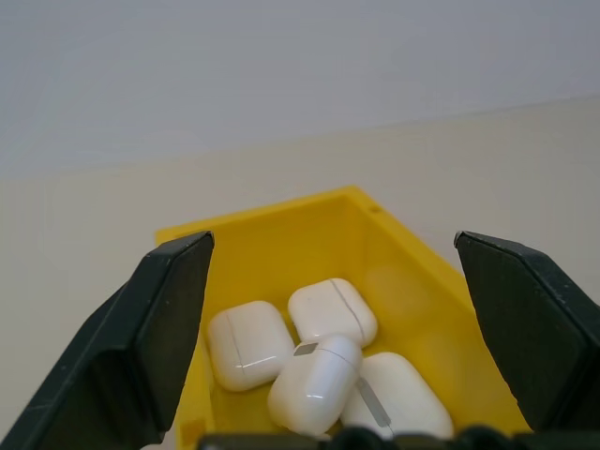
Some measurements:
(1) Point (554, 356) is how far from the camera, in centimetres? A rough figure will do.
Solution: Estimated at 6 cm.
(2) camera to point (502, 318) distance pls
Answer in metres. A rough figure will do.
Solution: Approximately 0.08 m.
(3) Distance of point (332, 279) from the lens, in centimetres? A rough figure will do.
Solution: 24 cm or so.
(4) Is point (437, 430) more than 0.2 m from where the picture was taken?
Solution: No.
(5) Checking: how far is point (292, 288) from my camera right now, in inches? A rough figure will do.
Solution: Depth: 9 in.
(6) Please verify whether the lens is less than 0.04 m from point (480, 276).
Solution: No.
